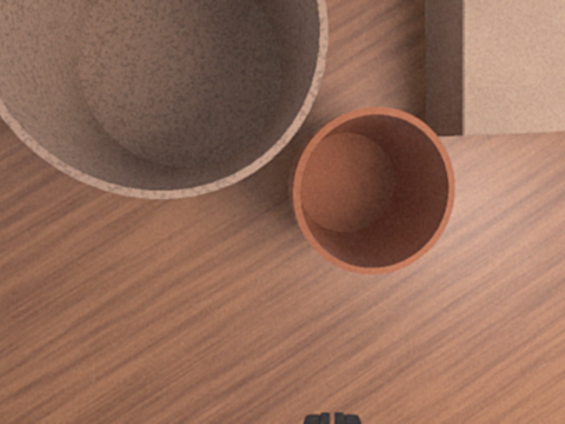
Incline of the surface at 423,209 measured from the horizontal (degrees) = 85
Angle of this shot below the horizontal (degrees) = 80
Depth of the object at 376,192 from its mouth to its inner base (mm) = 58
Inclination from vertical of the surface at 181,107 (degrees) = 90
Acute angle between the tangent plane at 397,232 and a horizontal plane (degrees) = 83
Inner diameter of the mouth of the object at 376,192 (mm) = 71
